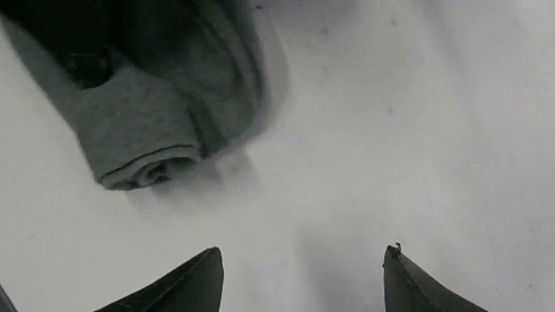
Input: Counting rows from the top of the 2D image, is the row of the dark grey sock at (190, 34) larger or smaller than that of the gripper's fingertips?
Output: Smaller
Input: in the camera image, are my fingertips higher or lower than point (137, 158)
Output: Lower
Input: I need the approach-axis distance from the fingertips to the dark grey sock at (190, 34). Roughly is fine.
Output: Approximately 10 centimeters
